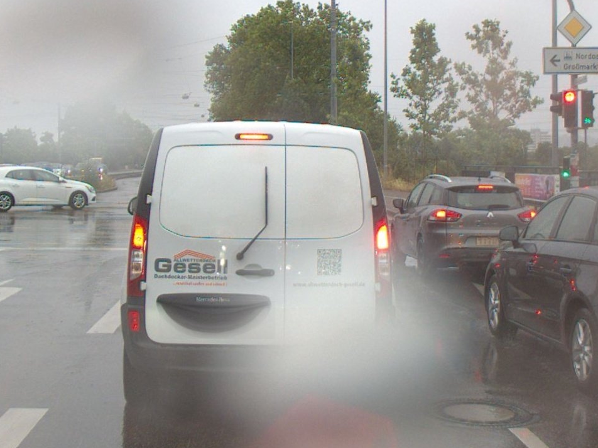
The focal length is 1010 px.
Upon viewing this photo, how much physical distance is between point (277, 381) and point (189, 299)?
2.31 ft

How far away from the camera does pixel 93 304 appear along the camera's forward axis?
611cm

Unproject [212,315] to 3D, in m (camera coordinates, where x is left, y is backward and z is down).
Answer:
(0.53, -6.20, 0.53)

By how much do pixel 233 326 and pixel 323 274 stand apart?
24.4 inches

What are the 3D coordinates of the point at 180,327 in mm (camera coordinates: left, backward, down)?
(712, -6135, 595)

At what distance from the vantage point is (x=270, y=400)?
6.04 meters

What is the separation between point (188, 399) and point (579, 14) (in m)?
19.7

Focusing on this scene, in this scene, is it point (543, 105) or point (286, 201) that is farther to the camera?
point (543, 105)

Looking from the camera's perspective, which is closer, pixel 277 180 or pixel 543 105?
pixel 277 180

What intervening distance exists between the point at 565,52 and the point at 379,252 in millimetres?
18542

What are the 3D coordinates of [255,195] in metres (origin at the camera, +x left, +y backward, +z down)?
(0.26, -6.15, -0.16)

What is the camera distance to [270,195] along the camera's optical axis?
242 inches

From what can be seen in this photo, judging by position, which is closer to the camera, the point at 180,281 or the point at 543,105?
the point at 180,281

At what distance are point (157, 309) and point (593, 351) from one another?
10.1ft

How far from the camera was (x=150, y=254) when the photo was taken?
6.17 metres

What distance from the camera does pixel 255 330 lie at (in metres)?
6.13

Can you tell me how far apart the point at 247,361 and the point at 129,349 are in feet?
2.33

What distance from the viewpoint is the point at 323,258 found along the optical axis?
620 centimetres

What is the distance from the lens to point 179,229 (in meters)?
6.19

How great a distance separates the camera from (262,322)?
6.12 m

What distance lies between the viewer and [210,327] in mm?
6142
